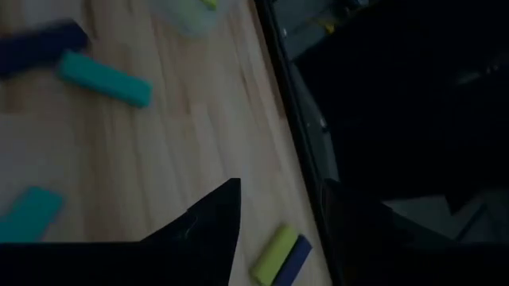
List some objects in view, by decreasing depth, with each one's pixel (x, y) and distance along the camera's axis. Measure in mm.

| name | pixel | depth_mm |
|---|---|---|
| translucent plastic container | [192, 17] | 333 |
| dark blue block | [286, 276] | 303 |
| yellow block | [270, 263] | 293 |
| teal block | [77, 68] | 225 |
| dark blue block | [20, 52] | 204 |
| teal block | [27, 221] | 182 |

